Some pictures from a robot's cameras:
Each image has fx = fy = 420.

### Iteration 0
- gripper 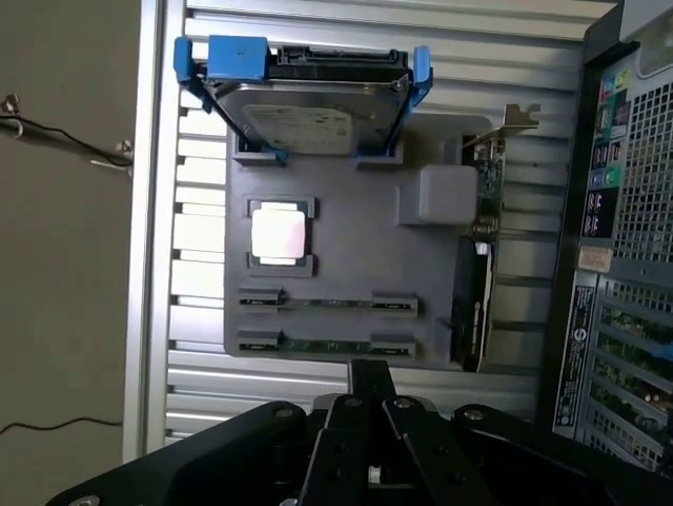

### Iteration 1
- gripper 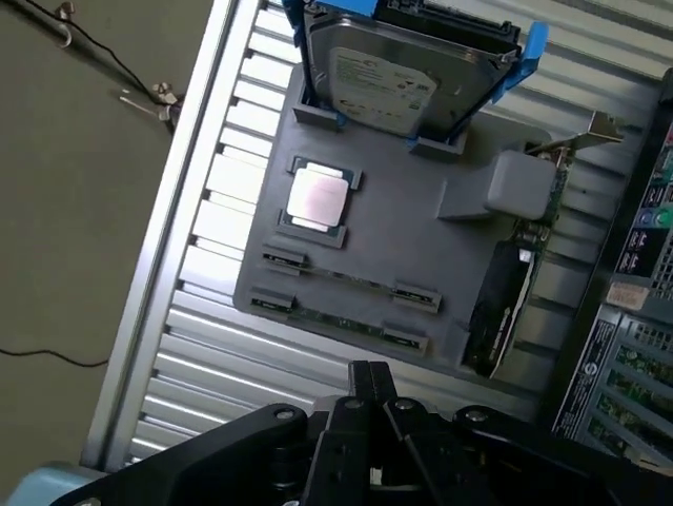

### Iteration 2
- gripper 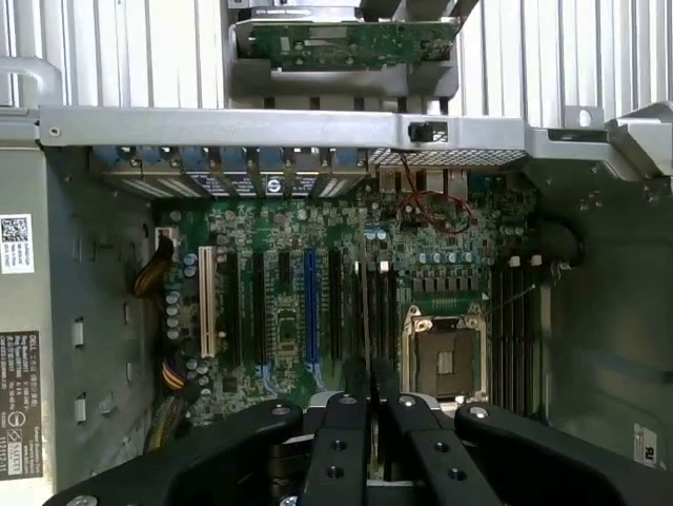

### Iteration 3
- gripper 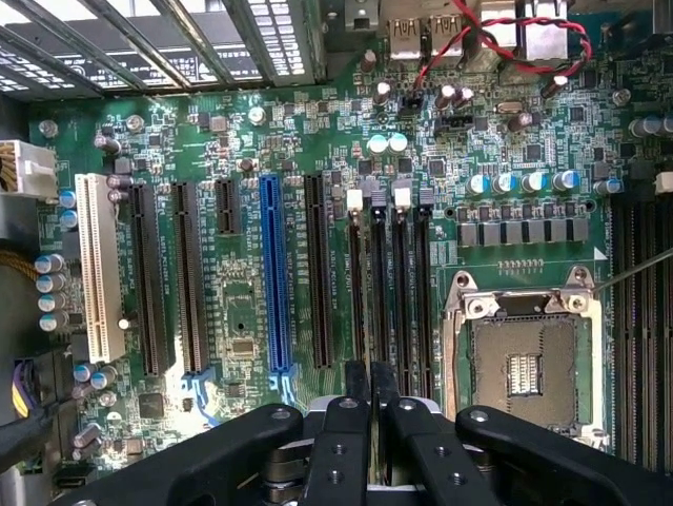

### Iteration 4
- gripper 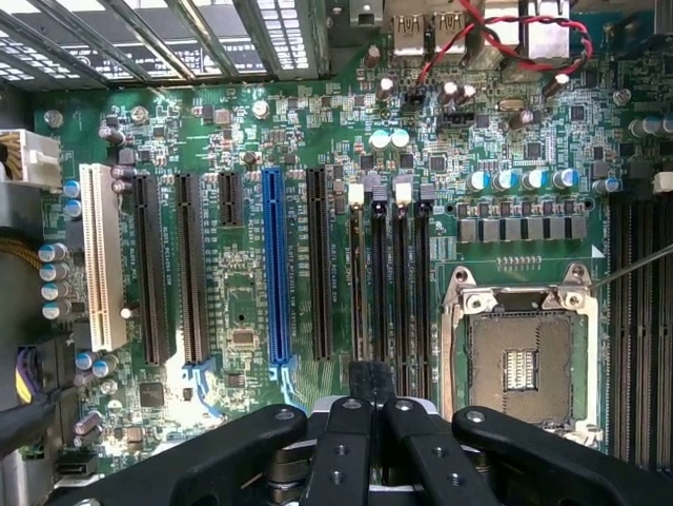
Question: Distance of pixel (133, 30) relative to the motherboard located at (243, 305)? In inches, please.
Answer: 4.8 in

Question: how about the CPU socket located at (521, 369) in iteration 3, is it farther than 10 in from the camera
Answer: No

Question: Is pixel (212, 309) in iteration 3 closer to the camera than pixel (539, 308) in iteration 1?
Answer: Yes

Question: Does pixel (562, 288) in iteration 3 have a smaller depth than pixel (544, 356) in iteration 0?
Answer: Yes

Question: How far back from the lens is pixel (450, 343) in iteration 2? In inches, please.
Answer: 14.2 in

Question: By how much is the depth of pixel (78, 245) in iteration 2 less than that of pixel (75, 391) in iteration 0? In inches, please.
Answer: 41.6 in

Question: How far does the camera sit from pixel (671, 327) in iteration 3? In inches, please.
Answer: 7.6 in

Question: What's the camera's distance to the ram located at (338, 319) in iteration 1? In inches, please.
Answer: 13.3 in

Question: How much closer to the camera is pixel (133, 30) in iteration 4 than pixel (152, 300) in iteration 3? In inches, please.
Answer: 1.8 in

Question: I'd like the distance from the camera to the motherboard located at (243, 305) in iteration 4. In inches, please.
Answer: 8.0 in

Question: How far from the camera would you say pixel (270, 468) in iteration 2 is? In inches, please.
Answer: 3.9 in

